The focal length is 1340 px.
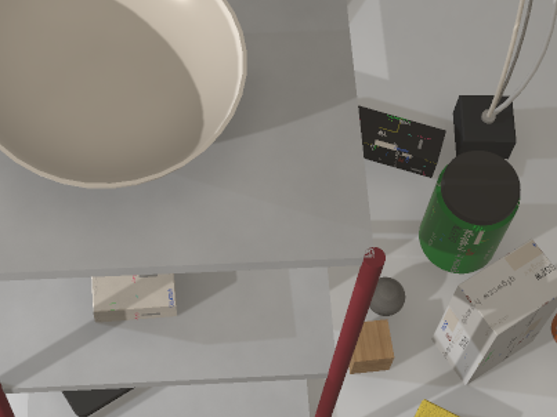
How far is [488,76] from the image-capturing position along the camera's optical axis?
1628mm

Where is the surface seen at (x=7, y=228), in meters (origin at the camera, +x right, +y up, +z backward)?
(-0.187, -0.014, -0.922)

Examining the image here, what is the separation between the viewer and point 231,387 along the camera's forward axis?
1434 millimetres

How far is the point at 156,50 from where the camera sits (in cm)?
98.2

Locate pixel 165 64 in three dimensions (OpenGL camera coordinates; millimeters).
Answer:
(-83, 106, -978)

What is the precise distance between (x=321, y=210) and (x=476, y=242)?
521 mm

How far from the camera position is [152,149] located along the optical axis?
37.17 inches

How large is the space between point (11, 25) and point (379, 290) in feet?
2.050

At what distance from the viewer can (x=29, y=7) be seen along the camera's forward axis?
3.174 ft

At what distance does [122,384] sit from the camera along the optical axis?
1.158m

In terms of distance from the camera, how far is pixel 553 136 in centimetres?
159.9

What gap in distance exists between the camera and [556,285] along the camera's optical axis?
1338 mm

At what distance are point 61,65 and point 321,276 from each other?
347mm

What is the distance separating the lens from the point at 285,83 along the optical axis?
3.222 ft

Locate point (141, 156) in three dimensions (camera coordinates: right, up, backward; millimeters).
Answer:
(-96, 36, -941)
